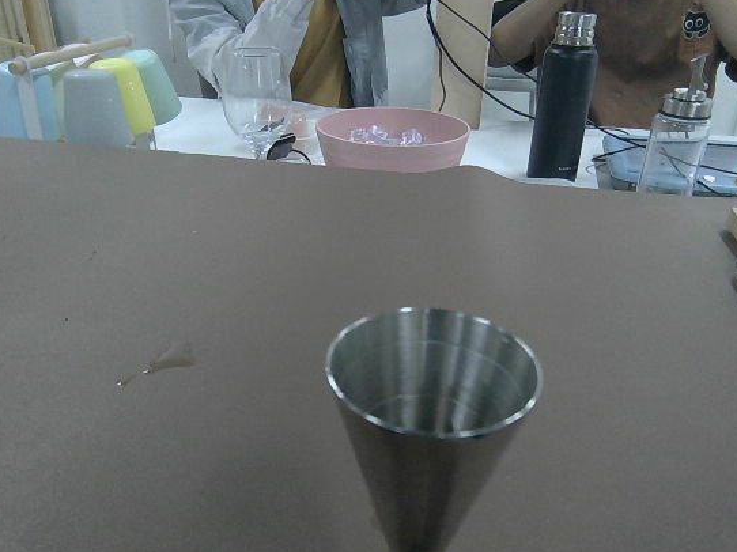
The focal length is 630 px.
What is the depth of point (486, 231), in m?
0.494
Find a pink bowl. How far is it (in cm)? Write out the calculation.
Location: (335, 123)
Opposite edges: (317, 132), (466, 144)
Size in the image = sqrt((466 - 317)^2 + (144 - 132)^2) = 149 px
Real size: about 17.9 cm
Depth = focal length * real size / size in the image = 630 * 17.9 / 149 = 75.7 cm
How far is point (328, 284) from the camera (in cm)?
41.3
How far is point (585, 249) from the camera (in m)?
0.471
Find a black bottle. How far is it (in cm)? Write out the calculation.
Location: (567, 74)
Opposite edges: (538, 92), (591, 100)
Size in the image = sqrt((591 - 538)^2 + (100 - 92)^2) = 54 px
Real size: about 7.1 cm
Depth = focal length * real size / size in the image = 630 * 7.1 / 54 = 82.8 cm
